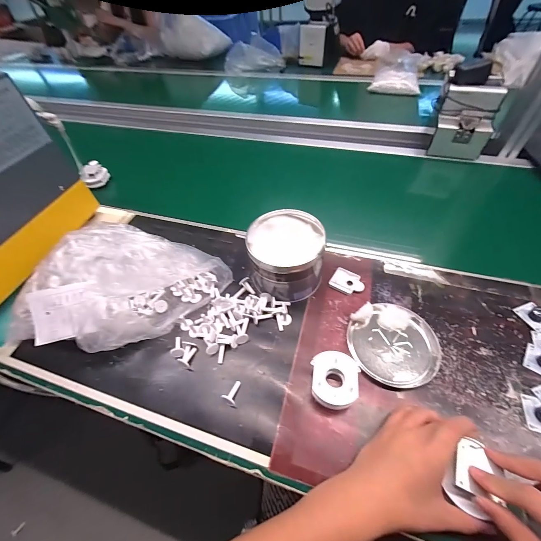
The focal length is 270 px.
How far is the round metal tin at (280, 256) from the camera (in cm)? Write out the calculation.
Edge pixels: (286, 209), (286, 301)
True size ≈ 16.3 cm
Size in the image = 301 - 209 = 92 px
Distance = focal length · true size / size in the image = 270 · 16.3 / 92 = 47.8 cm
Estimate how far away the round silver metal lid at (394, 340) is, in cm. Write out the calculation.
Edge pixels: (347, 345), (440, 346)
True size ≈ 14.1 cm
Size in the image = √((440 - 347)² + (346 - 345)²) = 93 px
Distance = focal length · true size / size in the image = 270 · 14.1 / 93 = 40.9 cm
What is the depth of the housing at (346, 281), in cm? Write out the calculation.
Edge pixels: (332, 275), (364, 290)
True size ≈ 6.2 cm
Size in the image = √((364 - 332)² + (290 - 275)²) = 35 px
Distance = focal length · true size / size in the image = 270 · 6.2 / 35 = 47.8 cm
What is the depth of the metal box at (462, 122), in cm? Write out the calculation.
Edge pixels: (476, 85), (456, 159)
True size ≈ 19.4 cm
Size in the image = √((476 - 456)² + (159 - 85)²) = 77 px
Distance = focal length · true size / size in the image = 270 · 19.4 / 77 = 68.0 cm
